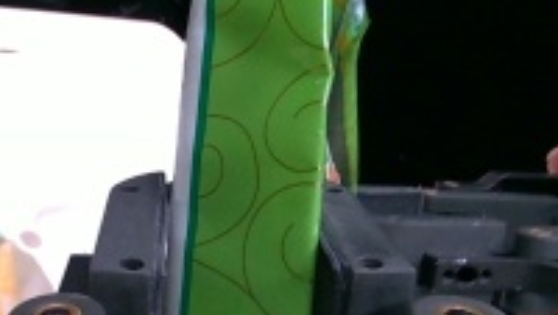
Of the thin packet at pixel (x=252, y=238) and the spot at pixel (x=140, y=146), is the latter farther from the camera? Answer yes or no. yes
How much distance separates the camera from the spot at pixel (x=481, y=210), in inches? 7.9 in
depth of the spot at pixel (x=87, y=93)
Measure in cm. 46.5 cm
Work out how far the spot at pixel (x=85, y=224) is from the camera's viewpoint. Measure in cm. 32.6 cm
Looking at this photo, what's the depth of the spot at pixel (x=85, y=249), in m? 0.331 m
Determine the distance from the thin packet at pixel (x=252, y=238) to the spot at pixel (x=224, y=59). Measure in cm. 2.7 cm
